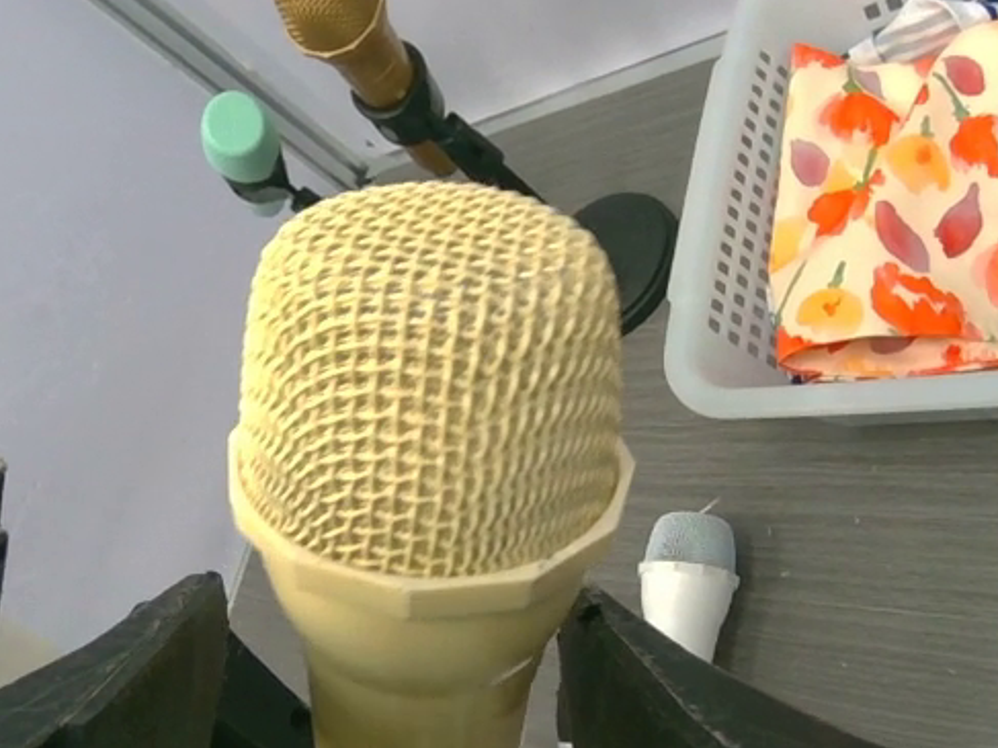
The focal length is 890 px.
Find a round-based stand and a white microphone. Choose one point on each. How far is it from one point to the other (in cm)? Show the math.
Round-based stand: pixel (632, 224), depth: about 57.8 cm
White microphone: pixel (687, 568), depth: about 43.1 cm
Gap in the image plane: about 21.3 cm
Depth gap = 57.8 - 43.1 = 14.7 cm
Straight-line distance = sqrt(gap in the image plane^2 + depth gap^2) = sqrt(21.3^2 + 14.7^2) = 25.9 cm
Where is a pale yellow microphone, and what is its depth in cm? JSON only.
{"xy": [433, 466], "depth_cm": 9.6}
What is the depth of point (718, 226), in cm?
42.3
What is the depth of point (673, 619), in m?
0.434
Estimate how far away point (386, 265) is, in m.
0.094
